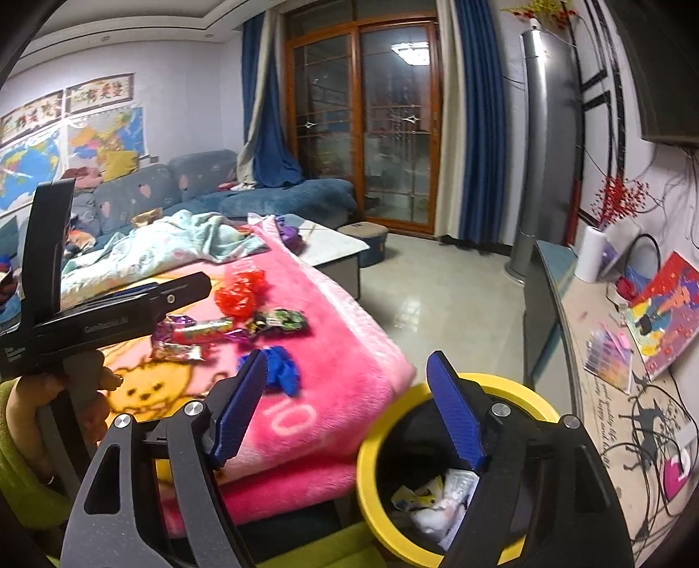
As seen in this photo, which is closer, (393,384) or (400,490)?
(393,384)

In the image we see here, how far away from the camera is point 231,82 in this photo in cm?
244.7

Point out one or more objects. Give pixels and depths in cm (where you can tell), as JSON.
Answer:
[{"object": "painting", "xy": [665, 315]}, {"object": "blue glove", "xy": [281, 373], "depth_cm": 27.0}, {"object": "low TV cabinet", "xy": [568, 332], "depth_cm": 49.5}, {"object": "small table", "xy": [332, 244], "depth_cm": 104.4}, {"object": "sofa", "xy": [210, 183], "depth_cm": 256.7}, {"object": "yellow-rimmed black bin", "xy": [371, 445], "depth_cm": 25.8}]

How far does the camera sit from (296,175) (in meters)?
2.417

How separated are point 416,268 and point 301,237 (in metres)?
1.016

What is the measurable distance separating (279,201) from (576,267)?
178.7 cm

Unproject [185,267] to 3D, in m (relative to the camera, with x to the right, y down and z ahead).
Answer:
(-0.404, -0.047, 0.580)

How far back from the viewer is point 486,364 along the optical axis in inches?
39.22

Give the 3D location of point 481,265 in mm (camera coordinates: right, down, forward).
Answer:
(991, -157, 1811)

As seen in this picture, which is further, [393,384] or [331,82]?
[331,82]

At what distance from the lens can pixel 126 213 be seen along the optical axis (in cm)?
179.2

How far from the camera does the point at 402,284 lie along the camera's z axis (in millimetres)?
1605

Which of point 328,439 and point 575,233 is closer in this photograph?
point 328,439

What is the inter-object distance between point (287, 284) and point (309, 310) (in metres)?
0.099

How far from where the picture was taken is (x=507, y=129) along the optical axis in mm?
1485

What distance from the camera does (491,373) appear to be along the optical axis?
951mm

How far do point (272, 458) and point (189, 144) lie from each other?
3.510m

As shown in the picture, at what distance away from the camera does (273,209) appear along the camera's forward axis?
1765 millimetres
